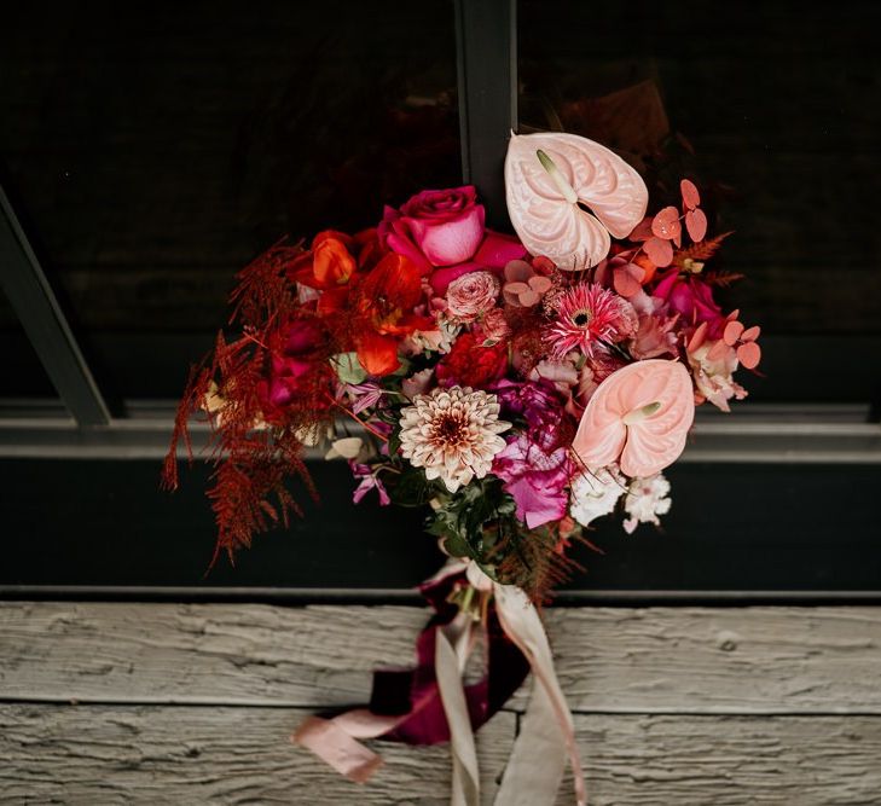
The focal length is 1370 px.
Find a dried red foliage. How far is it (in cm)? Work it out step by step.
Position in the image: (251, 407)
Edge pixels: (232, 555), (280, 243)
Apparent size = √((280 − 232)² + (555 − 243)²) = 316 px
Actual size ≈ 28.3 cm
Distance from the camera = focal length × actual size ÷ apparent size = 1370 × 28.3 ÷ 316 = 122.7 cm
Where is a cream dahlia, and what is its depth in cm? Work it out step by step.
Position in the image: (452, 434)
Edge pixels: (401, 439), (510, 427)
Apparent size = √((510 − 401)² + (439 − 427)²) = 110 px
Actual size ≈ 9.1 cm
Distance from the camera = focal length × actual size ÷ apparent size = 1370 × 9.1 ÷ 110 = 113.3 cm
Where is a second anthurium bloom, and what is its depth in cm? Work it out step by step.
Position in the image: (637, 418)
Edge pixels: (585, 467), (688, 372)
Apparent size = √((688 − 585)² + (467 − 372)²) = 140 px
Actual size ≈ 11.8 cm
Distance from the camera = focal length × actual size ÷ apparent size = 1370 × 11.8 ÷ 140 = 115.5 cm
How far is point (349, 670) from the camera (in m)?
1.540
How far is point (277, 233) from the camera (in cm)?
145.0
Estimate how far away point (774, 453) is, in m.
1.637
